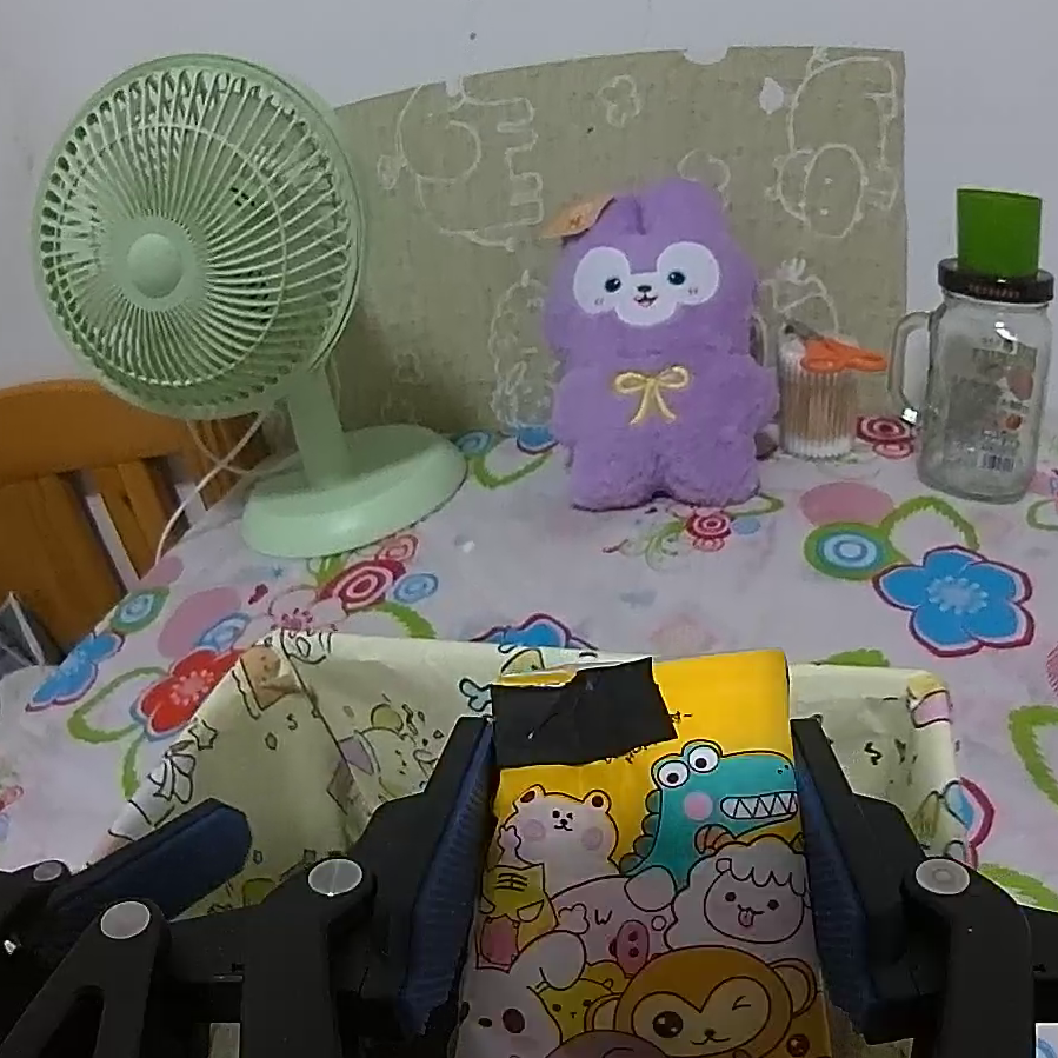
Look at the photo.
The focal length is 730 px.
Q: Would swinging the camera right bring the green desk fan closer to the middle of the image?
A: no
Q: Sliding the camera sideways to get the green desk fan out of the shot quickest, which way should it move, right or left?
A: right
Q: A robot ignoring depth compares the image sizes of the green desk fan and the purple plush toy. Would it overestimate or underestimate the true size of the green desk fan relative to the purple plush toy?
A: overestimate
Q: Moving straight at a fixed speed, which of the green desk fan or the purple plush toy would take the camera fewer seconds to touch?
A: the green desk fan
